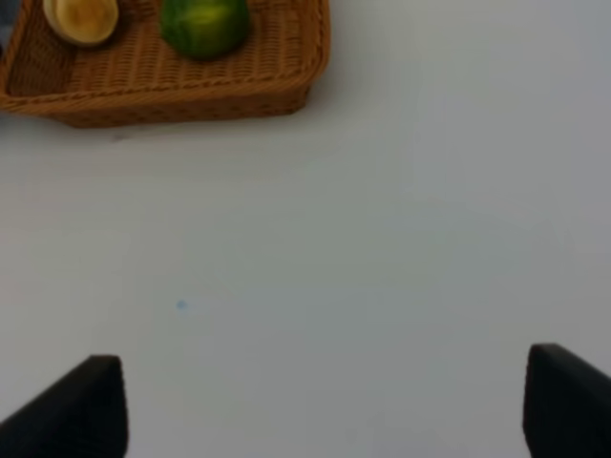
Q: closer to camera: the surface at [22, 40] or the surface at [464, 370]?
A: Comparing the surface at [22, 40] and the surface at [464, 370], the smaller distance from the camera belongs to the surface at [464, 370].
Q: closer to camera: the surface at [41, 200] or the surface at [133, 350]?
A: Comparing the surface at [41, 200] and the surface at [133, 350], the smaller distance from the camera belongs to the surface at [133, 350].
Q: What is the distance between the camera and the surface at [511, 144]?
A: From where the picture was taken, the surface at [511, 144] is about 0.482 metres away.
